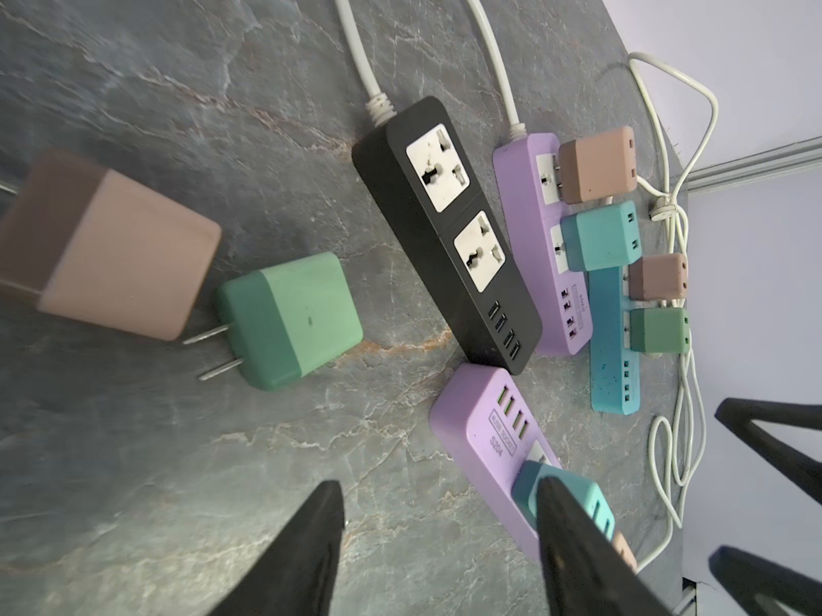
Operator: If a sheet were pulled sideways across the picture so it covered the loose green plug at (291, 320) before the black strip at (446, 229), which side would it come from, right or left?
Robot: Left
Operator: Which one, the loose pink plug at (93, 245) or the black strip at (446, 229), is not the leftmost of the two?
Robot: The black strip
Operator: When passing the loose pink plug at (93, 245) over to the loose green plug at (291, 320), does the object travel leftward in the photo?
Robot: No
Operator: Suppose the planner flips the frame vertically. Which side, left or right, holds the blue strip at (612, 330)?
Robot: Right
